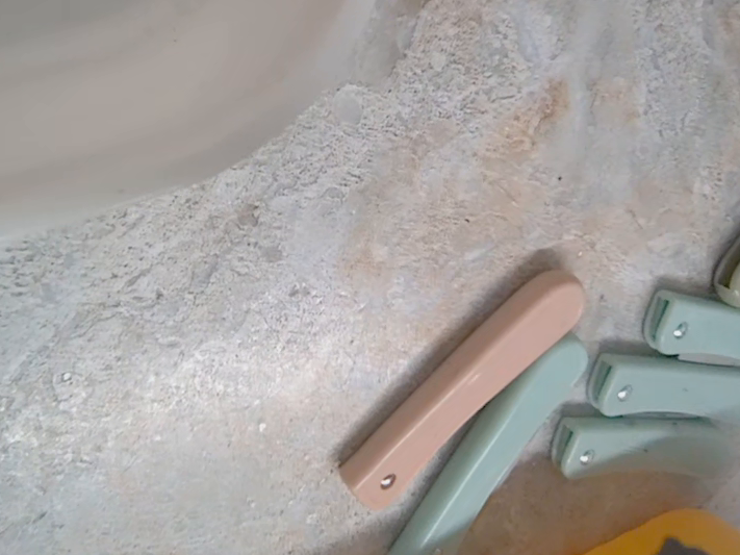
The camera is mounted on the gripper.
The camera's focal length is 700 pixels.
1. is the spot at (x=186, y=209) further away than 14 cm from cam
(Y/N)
Y
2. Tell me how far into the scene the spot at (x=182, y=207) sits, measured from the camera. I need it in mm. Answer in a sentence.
Seen from the camera, the spot at (x=182, y=207) lies at a depth of 176 mm.
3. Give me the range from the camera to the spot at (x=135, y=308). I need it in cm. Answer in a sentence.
The estimated depth of the spot at (x=135, y=308) from the camera is 18.1 cm.
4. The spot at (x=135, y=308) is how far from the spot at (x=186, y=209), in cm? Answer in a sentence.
The vector from the spot at (x=186, y=209) to the spot at (x=135, y=308) has a length of 2.8 cm.
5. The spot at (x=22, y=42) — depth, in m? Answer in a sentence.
The spot at (x=22, y=42) appears at a camera distance of 0.141 m.
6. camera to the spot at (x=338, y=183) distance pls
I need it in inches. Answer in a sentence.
The spot at (x=338, y=183) appears at a camera distance of 7.7 in.
